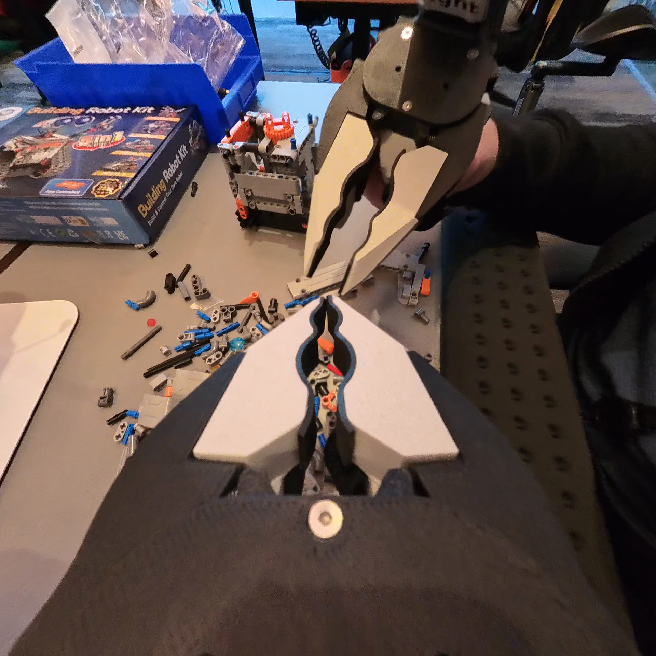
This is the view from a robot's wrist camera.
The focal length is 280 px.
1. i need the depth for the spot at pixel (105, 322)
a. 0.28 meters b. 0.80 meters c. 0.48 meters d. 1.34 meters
a
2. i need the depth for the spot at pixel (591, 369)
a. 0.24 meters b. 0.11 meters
a
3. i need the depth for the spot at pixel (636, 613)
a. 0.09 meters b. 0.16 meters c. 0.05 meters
b
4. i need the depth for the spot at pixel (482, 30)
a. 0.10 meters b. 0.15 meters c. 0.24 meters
b
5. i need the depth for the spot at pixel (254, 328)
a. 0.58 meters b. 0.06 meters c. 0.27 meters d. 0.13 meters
c
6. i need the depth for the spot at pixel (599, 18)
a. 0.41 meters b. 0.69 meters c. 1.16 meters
a
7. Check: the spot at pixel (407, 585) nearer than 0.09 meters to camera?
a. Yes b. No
a
